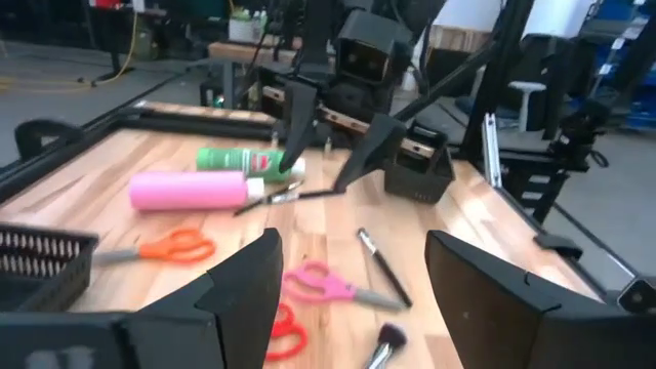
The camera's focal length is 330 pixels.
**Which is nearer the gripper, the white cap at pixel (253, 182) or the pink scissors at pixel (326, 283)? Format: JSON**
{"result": "pink scissors"}

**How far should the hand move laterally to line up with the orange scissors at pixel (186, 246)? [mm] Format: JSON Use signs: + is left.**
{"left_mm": 172}

